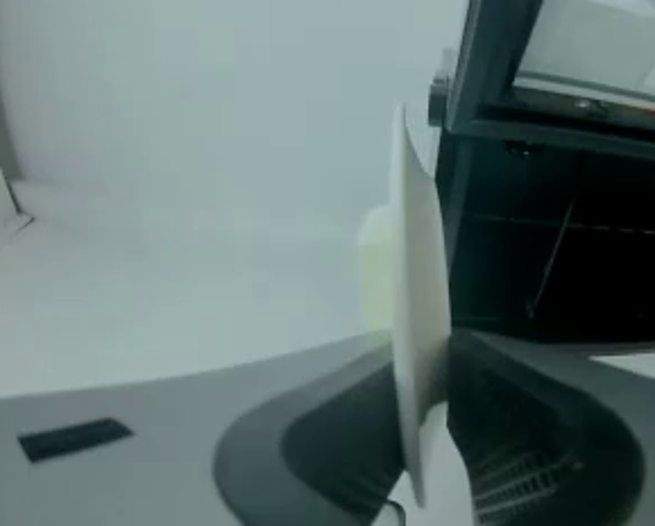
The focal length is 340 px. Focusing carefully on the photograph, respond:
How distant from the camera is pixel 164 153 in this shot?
0.962 m

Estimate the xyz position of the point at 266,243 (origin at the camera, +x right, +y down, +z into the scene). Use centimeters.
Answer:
(-18.1, -5.4, 106.9)

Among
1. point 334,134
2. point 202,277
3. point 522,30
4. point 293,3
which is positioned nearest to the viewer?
point 522,30

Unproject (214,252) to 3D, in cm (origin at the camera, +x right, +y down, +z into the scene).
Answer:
(-36.1, -2.5, 115.6)

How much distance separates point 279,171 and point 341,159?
0.170 metres

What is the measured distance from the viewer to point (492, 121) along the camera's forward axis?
0.637ft

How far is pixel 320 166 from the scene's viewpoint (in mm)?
845

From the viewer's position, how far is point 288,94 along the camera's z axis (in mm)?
743

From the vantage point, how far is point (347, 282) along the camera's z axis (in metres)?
1.069

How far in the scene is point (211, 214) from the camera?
105.5 cm

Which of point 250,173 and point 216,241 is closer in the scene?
point 250,173

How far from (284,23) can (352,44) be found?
0.516ft

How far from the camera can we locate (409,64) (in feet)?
2.029

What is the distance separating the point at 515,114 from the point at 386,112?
56.2 centimetres

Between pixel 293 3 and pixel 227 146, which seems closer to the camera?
pixel 293 3

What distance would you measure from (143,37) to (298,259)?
28.65 inches

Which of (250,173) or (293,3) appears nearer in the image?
(293,3)

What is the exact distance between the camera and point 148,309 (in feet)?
3.387

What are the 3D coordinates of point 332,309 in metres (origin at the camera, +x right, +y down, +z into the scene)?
(0.011, 0.129, 1.006)

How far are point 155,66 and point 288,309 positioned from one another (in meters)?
0.721

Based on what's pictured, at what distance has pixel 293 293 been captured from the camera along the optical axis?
1.056 m

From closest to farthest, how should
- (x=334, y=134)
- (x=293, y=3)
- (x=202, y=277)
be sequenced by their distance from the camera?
1. (x=293, y=3)
2. (x=334, y=134)
3. (x=202, y=277)

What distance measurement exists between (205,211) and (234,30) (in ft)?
1.749
